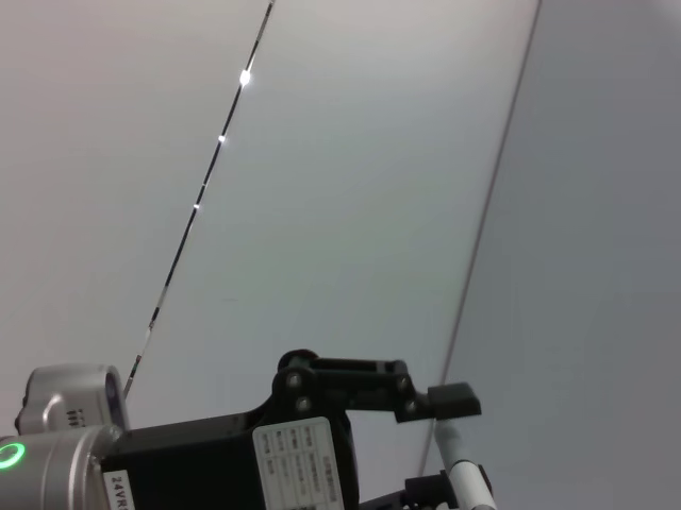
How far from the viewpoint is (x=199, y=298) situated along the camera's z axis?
2.295 ft

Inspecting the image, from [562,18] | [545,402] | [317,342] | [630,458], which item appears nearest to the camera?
[630,458]

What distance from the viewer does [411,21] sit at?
0.85 metres

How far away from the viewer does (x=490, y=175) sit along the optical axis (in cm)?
87.7

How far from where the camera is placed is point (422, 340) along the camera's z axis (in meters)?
0.80

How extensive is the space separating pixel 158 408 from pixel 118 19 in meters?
0.42

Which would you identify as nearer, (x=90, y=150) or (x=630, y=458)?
(x=630, y=458)

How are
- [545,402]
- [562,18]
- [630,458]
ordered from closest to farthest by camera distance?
[630,458], [545,402], [562,18]

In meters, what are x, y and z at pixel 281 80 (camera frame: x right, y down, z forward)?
(-0.079, -0.212, 0.773)

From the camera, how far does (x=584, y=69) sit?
0.78 metres

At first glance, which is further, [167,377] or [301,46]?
[301,46]

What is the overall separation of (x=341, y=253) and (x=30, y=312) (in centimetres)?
33.8

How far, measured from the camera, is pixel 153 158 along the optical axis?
0.70 metres

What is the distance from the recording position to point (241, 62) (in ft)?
2.47

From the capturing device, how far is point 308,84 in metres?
0.79

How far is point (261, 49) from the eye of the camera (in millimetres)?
766

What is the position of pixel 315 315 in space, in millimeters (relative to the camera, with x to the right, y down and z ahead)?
(-38, 68, 752)

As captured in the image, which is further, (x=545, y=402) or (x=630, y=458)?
(x=545, y=402)

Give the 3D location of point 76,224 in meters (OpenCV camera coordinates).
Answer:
(-0.272, -0.032, 0.650)

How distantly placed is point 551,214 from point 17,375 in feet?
1.90

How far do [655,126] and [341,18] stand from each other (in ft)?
1.29

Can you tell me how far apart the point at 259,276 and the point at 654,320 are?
40.5 cm

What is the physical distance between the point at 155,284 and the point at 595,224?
1.521 feet
